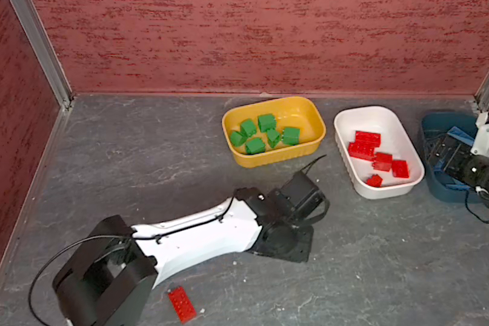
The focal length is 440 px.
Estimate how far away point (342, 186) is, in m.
1.05
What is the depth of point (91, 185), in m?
1.06
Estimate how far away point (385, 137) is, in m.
1.15
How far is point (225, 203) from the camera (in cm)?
60.7
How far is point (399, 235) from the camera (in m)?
0.98
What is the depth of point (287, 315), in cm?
86.3
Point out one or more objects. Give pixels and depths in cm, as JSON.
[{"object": "red lego brick long", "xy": [185, 309], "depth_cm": 85.3}]
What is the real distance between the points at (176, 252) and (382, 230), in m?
0.61
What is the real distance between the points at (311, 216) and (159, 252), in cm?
56.8
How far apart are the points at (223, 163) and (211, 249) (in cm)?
53.2
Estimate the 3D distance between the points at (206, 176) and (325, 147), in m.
0.31
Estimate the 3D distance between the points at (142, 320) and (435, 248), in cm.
63.2
